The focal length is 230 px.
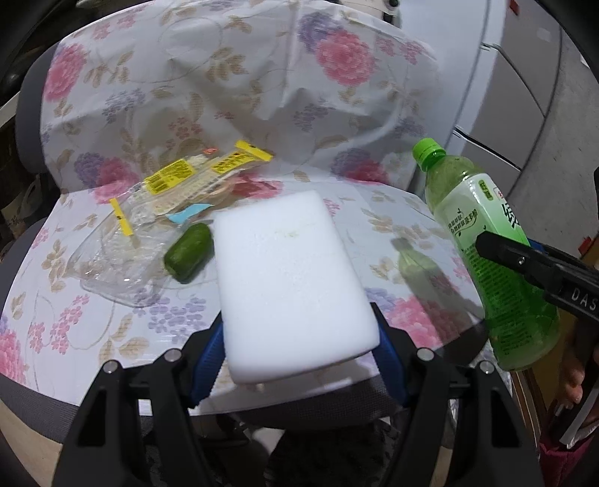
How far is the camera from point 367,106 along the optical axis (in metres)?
0.336

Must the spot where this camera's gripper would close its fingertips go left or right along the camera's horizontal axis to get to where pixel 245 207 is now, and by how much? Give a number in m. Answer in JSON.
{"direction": "left", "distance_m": 0.032}

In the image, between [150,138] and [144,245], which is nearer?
[144,245]

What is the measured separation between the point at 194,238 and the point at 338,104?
1.027ft

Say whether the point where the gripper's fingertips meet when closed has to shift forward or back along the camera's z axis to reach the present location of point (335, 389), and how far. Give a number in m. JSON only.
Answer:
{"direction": "forward", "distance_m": 0.028}

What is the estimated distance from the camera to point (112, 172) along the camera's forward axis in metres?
0.288

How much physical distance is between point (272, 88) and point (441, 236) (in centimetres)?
35.5

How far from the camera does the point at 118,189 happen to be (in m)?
0.305

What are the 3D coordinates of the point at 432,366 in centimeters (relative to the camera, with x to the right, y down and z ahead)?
(4.7, 4.0, 6.4)

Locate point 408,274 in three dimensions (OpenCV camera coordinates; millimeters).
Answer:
(136, 26, 261)

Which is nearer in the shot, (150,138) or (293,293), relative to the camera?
(293,293)

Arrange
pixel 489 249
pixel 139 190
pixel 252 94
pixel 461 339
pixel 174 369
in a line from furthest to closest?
1. pixel 252 94
2. pixel 139 190
3. pixel 461 339
4. pixel 489 249
5. pixel 174 369

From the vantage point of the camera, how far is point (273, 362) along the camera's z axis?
88mm

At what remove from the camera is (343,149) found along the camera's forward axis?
0.399 m

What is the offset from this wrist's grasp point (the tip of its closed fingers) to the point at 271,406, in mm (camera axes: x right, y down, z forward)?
(-20, 80, 14)

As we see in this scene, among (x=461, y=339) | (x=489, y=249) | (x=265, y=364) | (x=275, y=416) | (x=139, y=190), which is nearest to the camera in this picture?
(x=265, y=364)

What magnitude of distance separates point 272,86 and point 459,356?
1.431 feet

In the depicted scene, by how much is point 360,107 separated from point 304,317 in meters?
0.384

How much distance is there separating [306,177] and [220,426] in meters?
0.402

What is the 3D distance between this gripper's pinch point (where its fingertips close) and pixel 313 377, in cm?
7.2

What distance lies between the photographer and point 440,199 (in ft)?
0.509

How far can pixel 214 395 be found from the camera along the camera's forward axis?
139 mm

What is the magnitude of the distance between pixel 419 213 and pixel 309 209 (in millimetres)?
320

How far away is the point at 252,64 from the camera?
9.86 inches

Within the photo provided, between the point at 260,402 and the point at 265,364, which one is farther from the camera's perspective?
the point at 260,402

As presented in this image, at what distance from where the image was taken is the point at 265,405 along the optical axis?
143 millimetres

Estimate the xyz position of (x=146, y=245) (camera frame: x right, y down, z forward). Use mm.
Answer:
(-172, -8, 220)
